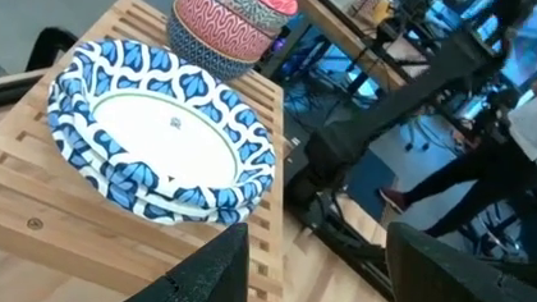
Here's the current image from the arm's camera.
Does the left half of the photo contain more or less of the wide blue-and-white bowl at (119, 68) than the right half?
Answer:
more
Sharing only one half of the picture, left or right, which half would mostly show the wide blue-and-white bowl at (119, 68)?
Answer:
left
